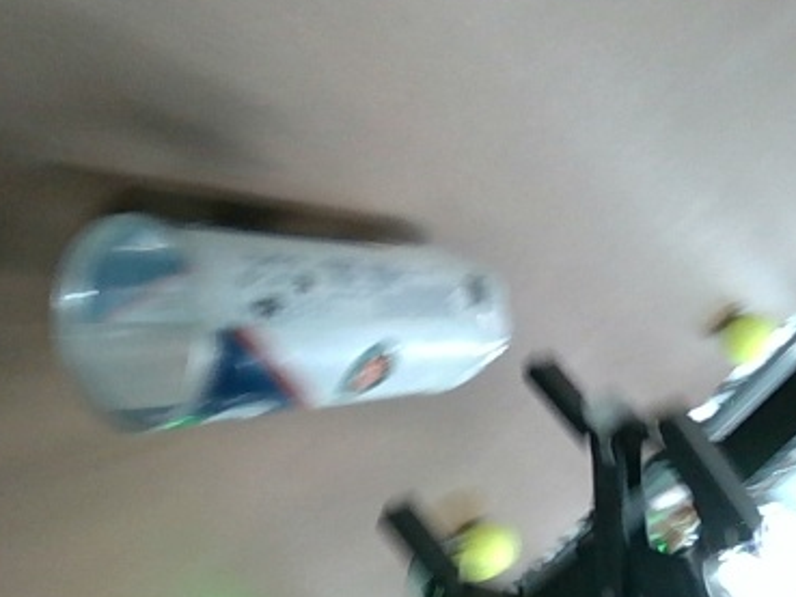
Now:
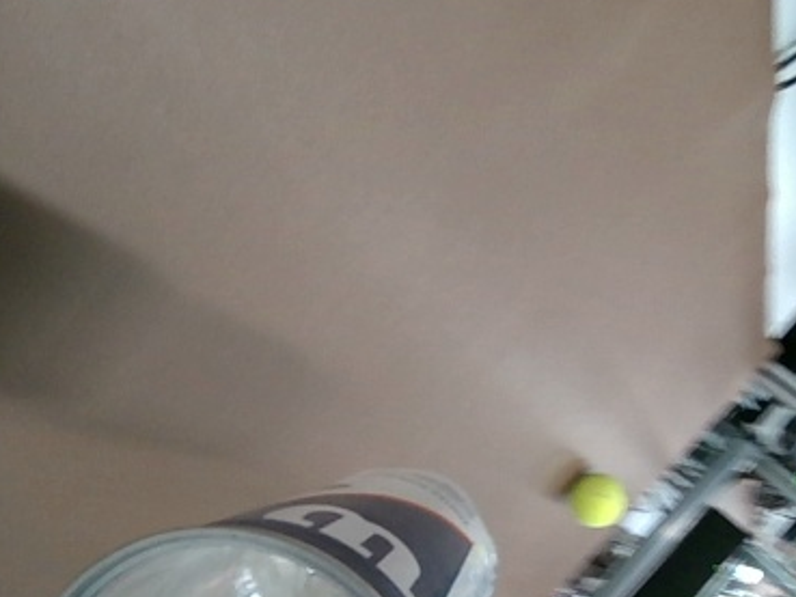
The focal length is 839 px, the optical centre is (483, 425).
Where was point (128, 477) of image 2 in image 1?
hidden
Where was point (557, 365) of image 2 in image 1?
[732, 232]
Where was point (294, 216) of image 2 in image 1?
[562, 164]
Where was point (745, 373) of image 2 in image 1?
out of view
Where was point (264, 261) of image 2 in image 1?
[535, 201]
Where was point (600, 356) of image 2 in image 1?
[769, 218]
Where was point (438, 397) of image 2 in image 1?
[634, 274]
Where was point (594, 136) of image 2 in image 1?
out of view
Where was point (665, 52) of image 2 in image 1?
out of view
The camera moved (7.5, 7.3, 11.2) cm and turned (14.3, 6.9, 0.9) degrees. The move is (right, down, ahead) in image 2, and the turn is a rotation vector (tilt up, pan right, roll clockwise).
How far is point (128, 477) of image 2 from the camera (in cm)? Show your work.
Same point in image 1: hidden, so can't triangulate
Depth ≈ 43.5 cm
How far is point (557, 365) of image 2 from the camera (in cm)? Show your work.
Same point in image 1: (732, 232)
Lens distortion: small
With the camera's turn undone = (732, 232) rotated by (-14.3, -6.9, -0.9) degrees = (619, 444)
Disparity in y = 444 − 365 = 79 px
Pixels from centre = 444 − 425 = 19 px
Depth = (focal length × move down − pixels from centre × move ahead) ÷ disparity = (839 × 7.3 − 19 × 11.2) ÷ 79 = (6124.7 − 212.8) ÷ 79 = 5911.9 ÷ 79 = 74.8 cm
